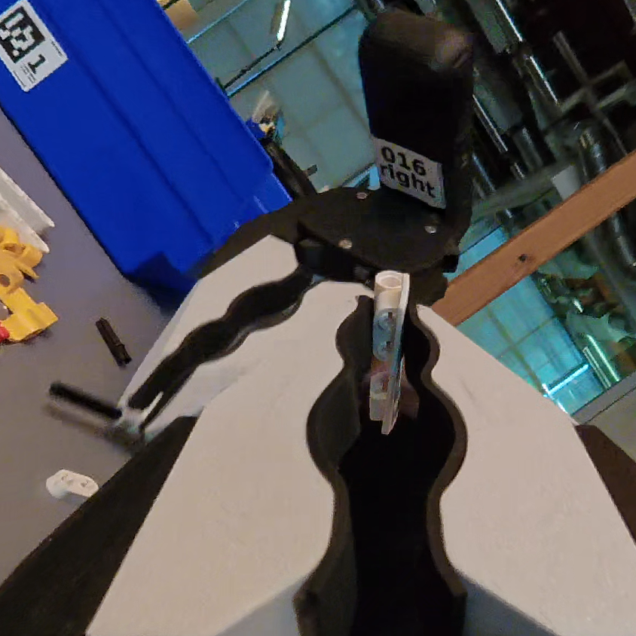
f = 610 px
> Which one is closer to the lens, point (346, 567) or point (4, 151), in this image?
point (346, 567)
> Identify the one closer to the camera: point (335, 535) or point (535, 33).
point (335, 535)
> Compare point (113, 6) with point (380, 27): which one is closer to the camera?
point (380, 27)
